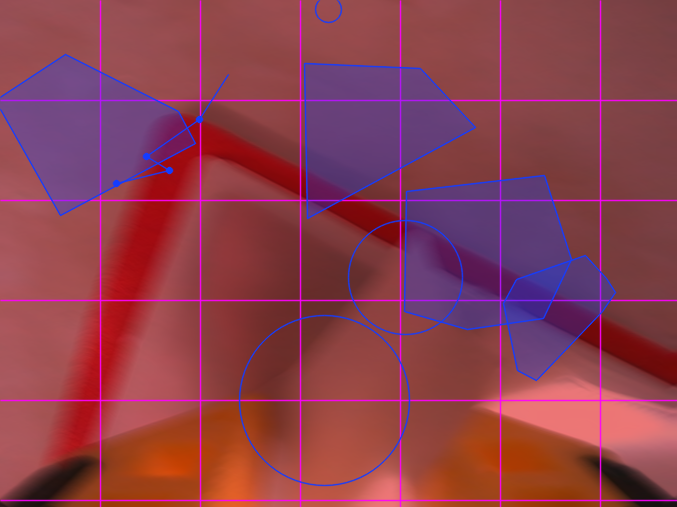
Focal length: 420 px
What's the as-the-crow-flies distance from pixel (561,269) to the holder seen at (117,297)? about 10.1 centimeters
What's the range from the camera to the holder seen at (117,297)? about 10.0 centimeters
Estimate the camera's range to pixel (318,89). about 8.6 centimeters
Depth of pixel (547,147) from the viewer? about 8.3 centimeters
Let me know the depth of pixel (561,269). about 8.7 centimeters
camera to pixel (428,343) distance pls about 7.6 centimeters
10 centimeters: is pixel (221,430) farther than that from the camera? no
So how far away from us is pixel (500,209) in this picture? about 8.6 centimeters
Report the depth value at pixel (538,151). about 8.3 centimeters
